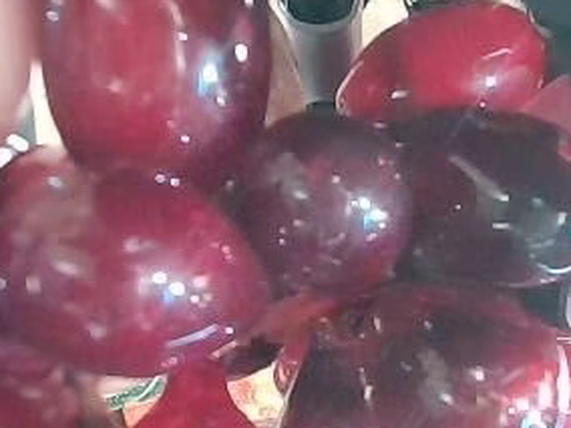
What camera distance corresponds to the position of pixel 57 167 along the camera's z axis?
2.91 inches

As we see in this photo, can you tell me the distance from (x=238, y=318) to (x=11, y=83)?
34 mm

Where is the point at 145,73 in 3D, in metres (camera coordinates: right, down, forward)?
(-0.014, -0.014, 0.069)

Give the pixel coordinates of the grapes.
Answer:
[326, 280]

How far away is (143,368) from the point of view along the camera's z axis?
69 millimetres

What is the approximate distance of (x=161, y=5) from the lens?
6.8 cm

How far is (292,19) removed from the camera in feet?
0.39

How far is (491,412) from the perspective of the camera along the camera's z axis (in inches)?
2.71

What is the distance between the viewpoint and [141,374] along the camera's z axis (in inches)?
2.77

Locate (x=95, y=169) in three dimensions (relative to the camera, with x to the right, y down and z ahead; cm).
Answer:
(-2.0, -0.4, 7.3)

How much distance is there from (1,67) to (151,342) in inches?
1.26

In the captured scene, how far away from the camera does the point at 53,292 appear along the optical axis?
0.217 ft

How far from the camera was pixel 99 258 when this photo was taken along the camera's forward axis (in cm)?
6.5
